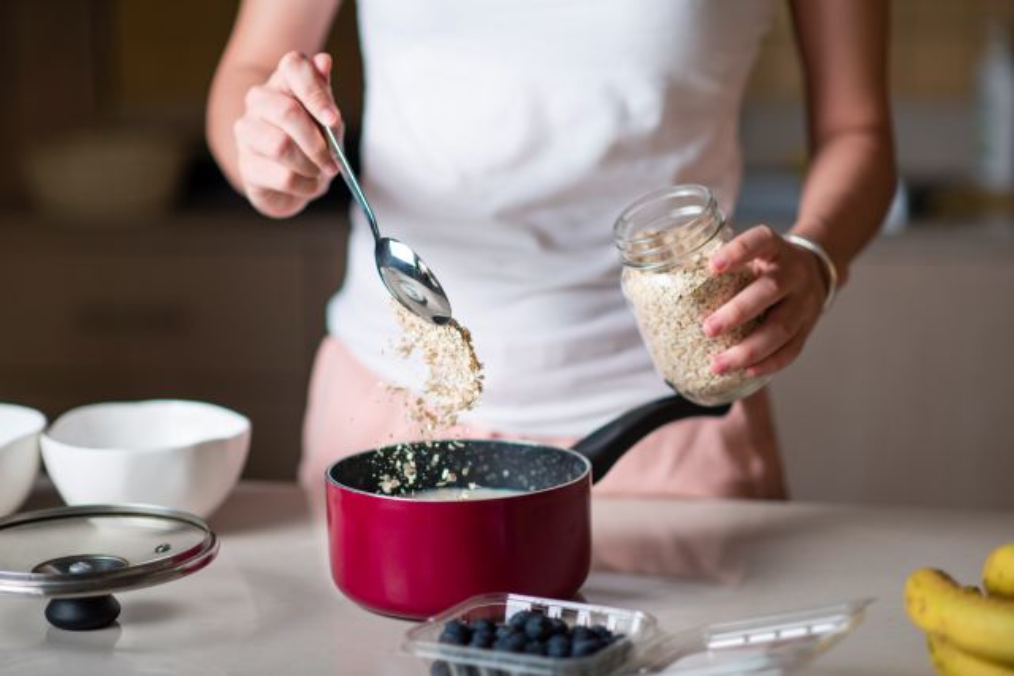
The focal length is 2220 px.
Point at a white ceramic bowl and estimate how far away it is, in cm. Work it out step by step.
Position in the image: (148, 453)
Endpoints: (43, 455), (246, 453)
Apparent size = sqrt((246 - 43)^2 + (455 - 453)^2) = 203 px
True size: about 13.6 cm
Distance = focal length * true size / apparent size = 2220 * 13.6 / 203 = 148.7 cm
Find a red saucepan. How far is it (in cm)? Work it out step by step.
Position in the image: (472, 531)
Endpoints: (333, 559), (726, 410)
Apparent size = sqrt((726 - 333)^2 + (559 - 410)^2) = 420 px
True size: about 25.2 cm
Distance = focal length * true size / apparent size = 2220 * 25.2 / 420 = 133.2 cm
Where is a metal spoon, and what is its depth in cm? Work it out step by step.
Position in the image: (396, 257)
Endpoints: (320, 127), (438, 323)
Apparent size = sqrt((438 - 320)^2 + (323 - 127)^2) = 229 px
True size: about 14.8 cm
Distance = focal length * true size / apparent size = 2220 * 14.8 / 229 = 143.5 cm
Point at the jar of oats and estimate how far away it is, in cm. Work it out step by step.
Position in the image: (682, 288)
Endpoints: (658, 190), (710, 404)
Apparent size = sqrt((710 - 658)^2 + (404 - 190)^2) = 220 px
True size: about 14.1 cm
Distance = focal length * true size / apparent size = 2220 * 14.1 / 220 = 142.3 cm
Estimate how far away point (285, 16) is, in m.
1.715
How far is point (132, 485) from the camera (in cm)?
145.7
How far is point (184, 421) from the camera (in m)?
1.596
